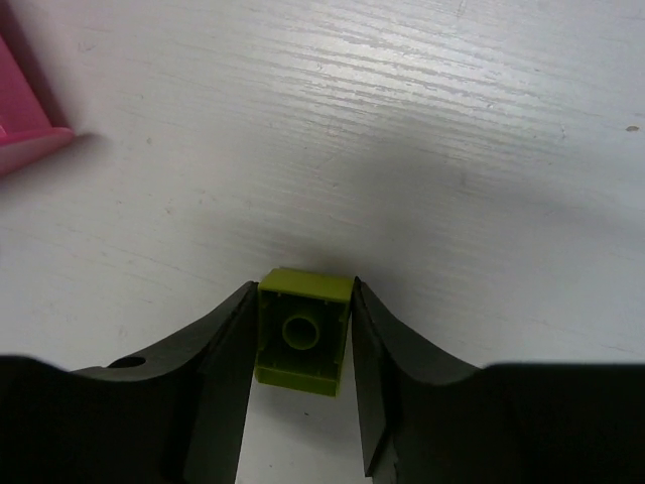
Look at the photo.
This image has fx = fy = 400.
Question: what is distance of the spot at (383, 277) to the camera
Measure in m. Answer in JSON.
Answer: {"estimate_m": 0.148}

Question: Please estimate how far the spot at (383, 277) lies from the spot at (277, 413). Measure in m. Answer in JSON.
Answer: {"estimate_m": 0.079}

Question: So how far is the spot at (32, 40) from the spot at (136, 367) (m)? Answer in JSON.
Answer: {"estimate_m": 0.148}

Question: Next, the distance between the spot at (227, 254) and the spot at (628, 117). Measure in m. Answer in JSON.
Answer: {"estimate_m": 0.144}

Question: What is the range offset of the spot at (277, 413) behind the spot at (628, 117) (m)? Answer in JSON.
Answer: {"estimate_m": 0.052}

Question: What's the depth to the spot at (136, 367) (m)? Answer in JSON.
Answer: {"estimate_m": 0.070}

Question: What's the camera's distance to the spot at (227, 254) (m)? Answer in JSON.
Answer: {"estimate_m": 0.157}

